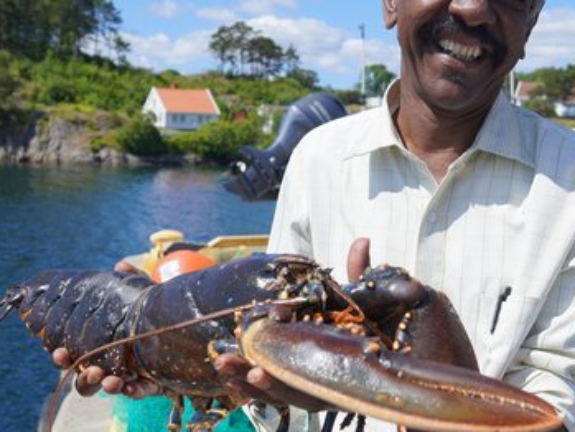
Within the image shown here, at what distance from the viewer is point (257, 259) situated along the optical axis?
209 centimetres

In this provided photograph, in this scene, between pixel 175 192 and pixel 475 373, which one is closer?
pixel 475 373

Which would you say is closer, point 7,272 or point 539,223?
point 539,223

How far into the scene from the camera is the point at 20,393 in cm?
1533

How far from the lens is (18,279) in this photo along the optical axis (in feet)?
80.7

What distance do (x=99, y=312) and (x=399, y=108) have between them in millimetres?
1525

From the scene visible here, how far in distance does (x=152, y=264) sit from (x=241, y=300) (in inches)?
261

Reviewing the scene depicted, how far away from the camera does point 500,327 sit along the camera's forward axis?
6.29ft

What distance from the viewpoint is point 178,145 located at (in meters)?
78.2

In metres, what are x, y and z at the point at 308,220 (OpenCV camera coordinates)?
(0.07, 0.01, 2.29)

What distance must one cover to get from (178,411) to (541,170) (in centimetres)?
176

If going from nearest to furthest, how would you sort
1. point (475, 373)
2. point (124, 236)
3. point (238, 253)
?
point (475, 373) < point (238, 253) < point (124, 236)

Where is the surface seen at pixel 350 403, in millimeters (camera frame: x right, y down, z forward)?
(121, 359, 1389)

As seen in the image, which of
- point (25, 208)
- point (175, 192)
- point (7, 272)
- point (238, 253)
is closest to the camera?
point (238, 253)

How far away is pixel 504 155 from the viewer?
79.5 inches

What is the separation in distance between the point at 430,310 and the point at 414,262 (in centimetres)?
41

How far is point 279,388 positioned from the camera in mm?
1618

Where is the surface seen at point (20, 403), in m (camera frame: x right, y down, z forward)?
(-5.34, 3.75, 14.91)

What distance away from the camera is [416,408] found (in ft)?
4.29

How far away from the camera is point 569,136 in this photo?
6.64 ft

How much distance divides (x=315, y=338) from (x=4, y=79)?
78186 millimetres

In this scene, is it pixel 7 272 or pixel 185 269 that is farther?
pixel 7 272

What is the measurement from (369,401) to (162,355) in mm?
1223
